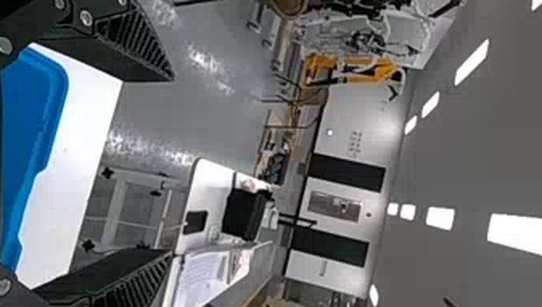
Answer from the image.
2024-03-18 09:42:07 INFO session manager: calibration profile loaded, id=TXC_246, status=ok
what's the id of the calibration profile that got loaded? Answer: the calibration profile id is TXC_246.
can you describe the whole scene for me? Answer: it's a sideways view of a large indoor workspace with a grey floor, white walls and bright rectangular ceiling lights. black gripper fingers and part of a blue container on a white surface are on the left, and a white table with dark items and papers is near the bottom. an orange machine that looks like a robot arm stands in the background.
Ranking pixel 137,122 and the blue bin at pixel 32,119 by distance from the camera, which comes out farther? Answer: Pixel 137,122
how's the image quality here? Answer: a bit blurry and low-res
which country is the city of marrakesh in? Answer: marrakesh is in morocco.
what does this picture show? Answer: it shows a tilted view from a gripper in a lab-like room, with a blue container up close, a cluttered white table and an orange machine further back.
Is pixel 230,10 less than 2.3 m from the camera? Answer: No
